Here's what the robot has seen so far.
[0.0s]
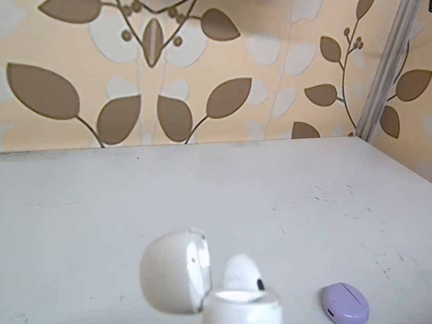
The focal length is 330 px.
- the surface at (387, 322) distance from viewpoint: 36.1 centimetres
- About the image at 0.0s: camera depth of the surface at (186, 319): 33.4 centimetres
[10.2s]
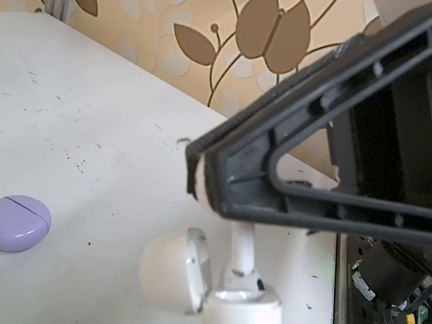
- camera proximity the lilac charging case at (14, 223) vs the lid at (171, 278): the lid
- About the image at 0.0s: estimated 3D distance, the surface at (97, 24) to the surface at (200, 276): 54.0 centimetres
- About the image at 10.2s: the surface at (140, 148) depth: 46.6 centimetres
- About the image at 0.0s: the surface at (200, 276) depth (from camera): 8.7 centimetres
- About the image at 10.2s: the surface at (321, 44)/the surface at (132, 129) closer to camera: the surface at (132, 129)
